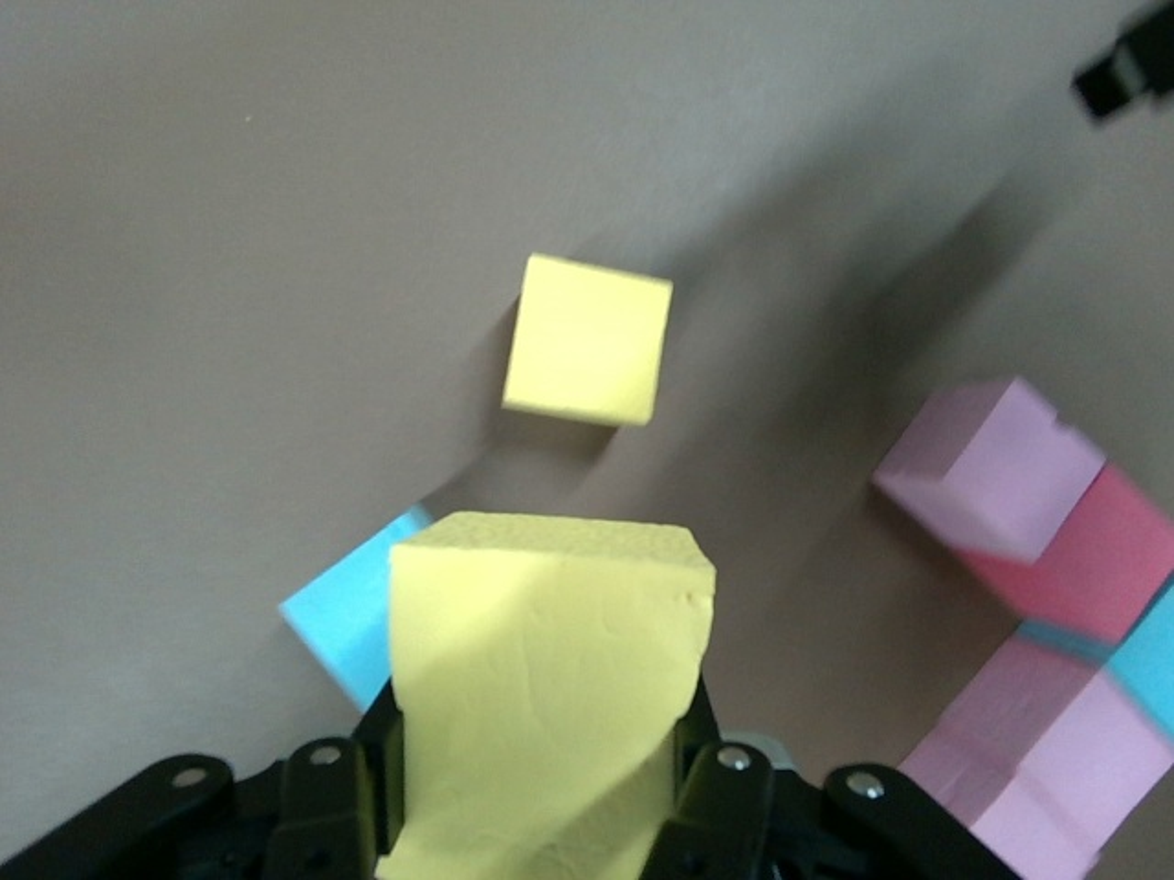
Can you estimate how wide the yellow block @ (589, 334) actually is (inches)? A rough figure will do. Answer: roughly 2 in
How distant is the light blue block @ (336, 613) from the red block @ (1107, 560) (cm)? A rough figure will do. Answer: roughly 35 cm
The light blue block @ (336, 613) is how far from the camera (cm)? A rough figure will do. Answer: roughly 28 cm
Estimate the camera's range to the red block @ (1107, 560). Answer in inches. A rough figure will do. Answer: roughly 13 in
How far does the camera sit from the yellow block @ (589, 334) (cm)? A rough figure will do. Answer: roughly 29 cm
